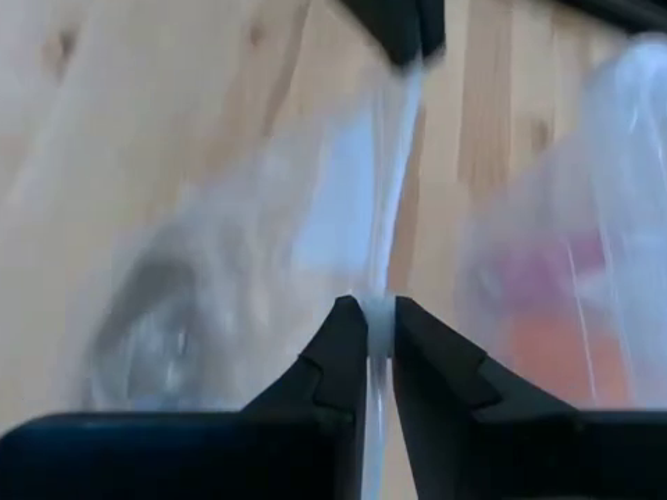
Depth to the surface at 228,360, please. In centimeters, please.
Approximately 24.4 centimeters.
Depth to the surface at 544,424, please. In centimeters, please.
Approximately 4.2 centimeters.
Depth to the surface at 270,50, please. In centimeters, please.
Approximately 30.7 centimeters.
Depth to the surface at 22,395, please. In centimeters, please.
Approximately 21.2 centimeters.
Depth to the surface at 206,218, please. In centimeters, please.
Approximately 26.2 centimeters.
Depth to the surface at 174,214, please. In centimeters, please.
Approximately 25.8 centimeters.
